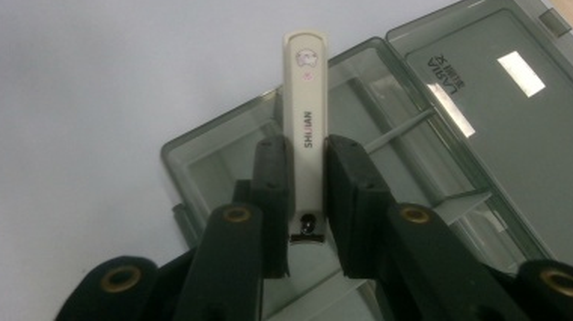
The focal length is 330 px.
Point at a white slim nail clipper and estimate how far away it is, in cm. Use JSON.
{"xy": [305, 42], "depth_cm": 9.0}
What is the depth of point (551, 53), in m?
0.222
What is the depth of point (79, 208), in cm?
18.3
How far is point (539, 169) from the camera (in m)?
0.199
